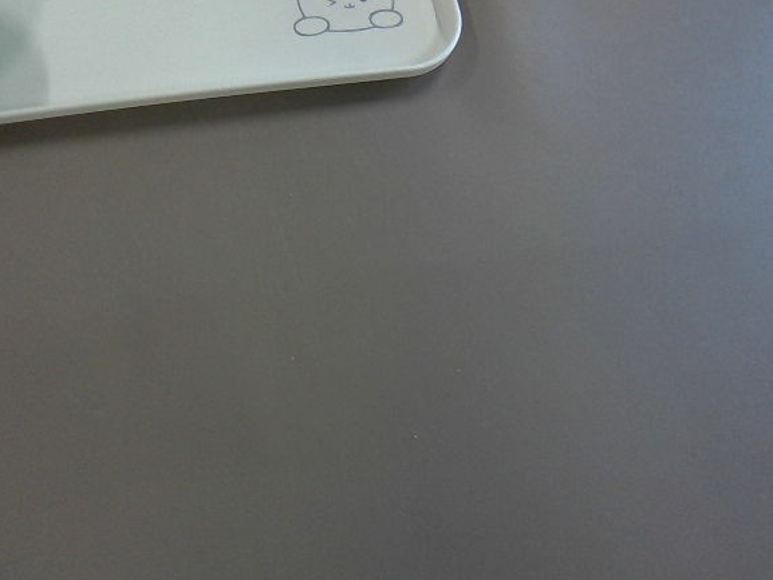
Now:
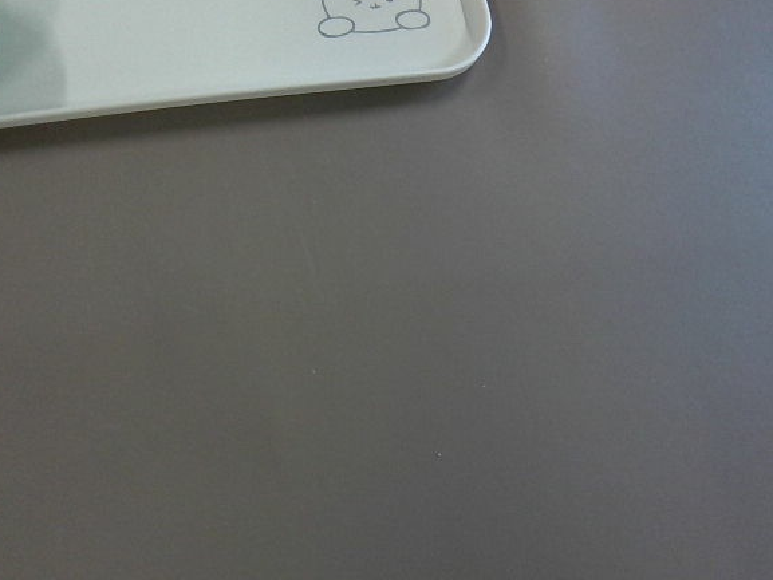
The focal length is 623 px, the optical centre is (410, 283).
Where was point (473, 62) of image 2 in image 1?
[445, 58]
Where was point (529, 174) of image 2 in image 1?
[501, 166]
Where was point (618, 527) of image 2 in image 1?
[591, 503]
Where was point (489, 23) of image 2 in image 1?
[459, 21]
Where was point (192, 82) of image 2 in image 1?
[171, 80]
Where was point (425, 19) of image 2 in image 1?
[398, 18]
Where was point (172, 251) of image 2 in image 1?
[153, 244]
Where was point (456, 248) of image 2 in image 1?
[431, 238]
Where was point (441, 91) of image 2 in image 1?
[415, 87]
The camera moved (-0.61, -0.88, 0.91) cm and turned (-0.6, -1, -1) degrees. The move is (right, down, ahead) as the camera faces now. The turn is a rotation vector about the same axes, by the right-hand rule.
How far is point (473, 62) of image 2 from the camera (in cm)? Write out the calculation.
In image 1: (445, 58)
Lens distortion: small
Without the rotation = (445, 58) rotated by (0.6, 1, 1) degrees = (460, 51)
Disparity in x = 460 - 473 = -13 px
Pixels from centre = 460 - 410 = 50 px
Depth = (focal length * move right - pixels from centre * move ahead) / disparity = (623 * (-0.61) - 50 * 0.91) / (-13) = (-380.03 - 45.5) / (-13) = -425.53 / (-13) = 32.7 cm
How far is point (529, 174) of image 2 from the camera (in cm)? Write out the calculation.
In image 1: (501, 166)
Lens distortion: small
Without the rotation = (501, 166) rotated by (0.6, 1, 1) degrees = (514, 161)
Disparity in x = 514 - 529 = -15 px
Pixels from centre = 514 - 410 = 104 px
Depth = (focal length * move right - pixels from centre * move ahead) / disparity = (623 * (-0.61) - 104 * 0.91) / (-15) = (-380.03 - 94.64) / (-15) = -474.67 / (-15) = 31.6 cm
